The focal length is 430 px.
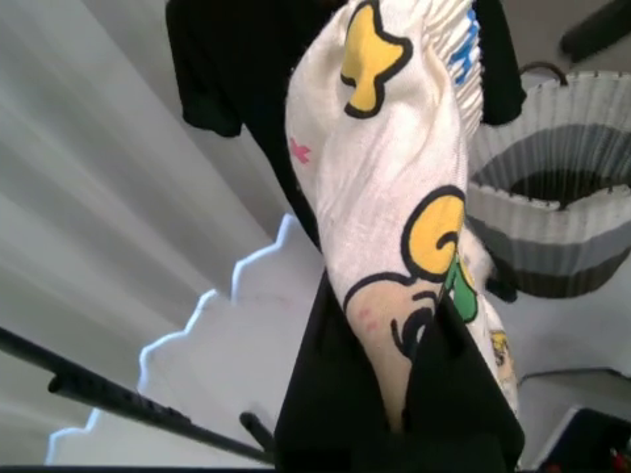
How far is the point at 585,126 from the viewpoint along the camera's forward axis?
3.232 ft

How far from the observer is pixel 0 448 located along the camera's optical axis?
1.223 m

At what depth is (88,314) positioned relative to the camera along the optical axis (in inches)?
48.94

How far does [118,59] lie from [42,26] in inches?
5.91

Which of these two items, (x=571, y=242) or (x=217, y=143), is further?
(x=217, y=143)

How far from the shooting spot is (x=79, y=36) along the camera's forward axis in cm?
91.6

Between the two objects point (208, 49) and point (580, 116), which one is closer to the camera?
point (208, 49)

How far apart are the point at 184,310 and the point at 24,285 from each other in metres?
0.479

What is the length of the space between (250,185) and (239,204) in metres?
0.068

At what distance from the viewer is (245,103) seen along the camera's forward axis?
0.692 metres

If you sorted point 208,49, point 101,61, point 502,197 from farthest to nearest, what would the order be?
point 101,61 > point 502,197 > point 208,49

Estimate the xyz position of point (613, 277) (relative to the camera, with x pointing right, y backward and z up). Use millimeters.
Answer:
(771, -1060, -107)

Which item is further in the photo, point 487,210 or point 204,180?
point 204,180

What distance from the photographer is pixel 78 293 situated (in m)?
1.191

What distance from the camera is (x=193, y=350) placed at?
1.404m

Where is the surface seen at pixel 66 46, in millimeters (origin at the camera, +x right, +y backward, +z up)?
(-519, -910, 397)

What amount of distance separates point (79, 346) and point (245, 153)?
734mm

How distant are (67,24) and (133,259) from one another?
0.614 metres

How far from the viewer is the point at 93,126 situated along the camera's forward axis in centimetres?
101.8

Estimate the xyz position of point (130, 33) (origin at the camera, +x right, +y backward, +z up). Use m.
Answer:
(-0.412, -0.970, 0.455)

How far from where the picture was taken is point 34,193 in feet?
3.301

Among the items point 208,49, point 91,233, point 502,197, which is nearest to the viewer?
point 208,49

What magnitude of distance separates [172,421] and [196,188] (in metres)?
0.722
